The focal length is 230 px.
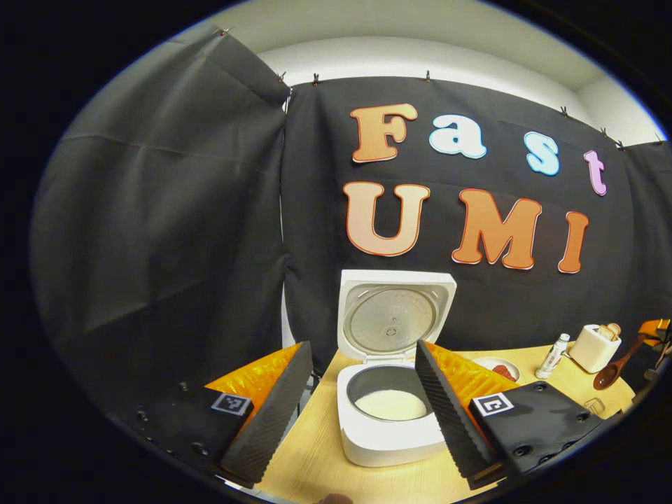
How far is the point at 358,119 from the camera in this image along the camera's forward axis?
30.98 inches

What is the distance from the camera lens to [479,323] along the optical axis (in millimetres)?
726

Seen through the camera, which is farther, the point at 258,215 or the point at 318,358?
the point at 318,358

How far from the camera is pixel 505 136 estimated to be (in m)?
0.590

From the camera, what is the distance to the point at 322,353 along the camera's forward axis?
1.051m

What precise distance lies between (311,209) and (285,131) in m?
0.447

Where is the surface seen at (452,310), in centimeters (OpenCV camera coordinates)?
(45.2, 26.4, 76.3)

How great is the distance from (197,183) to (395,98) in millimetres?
856

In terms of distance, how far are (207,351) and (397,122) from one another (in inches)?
45.34

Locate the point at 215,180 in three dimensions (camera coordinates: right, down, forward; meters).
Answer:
(-0.363, -0.238, 0.565)

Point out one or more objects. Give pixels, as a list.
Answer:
- plain white wall (404, 52)

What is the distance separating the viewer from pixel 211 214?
0.572 m

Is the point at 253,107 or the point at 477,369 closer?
the point at 477,369

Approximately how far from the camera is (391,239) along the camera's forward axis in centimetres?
81.4

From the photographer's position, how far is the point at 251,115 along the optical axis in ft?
2.145

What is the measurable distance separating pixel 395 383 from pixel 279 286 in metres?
0.653

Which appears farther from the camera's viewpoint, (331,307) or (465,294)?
(331,307)

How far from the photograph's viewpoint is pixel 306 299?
99.7 cm
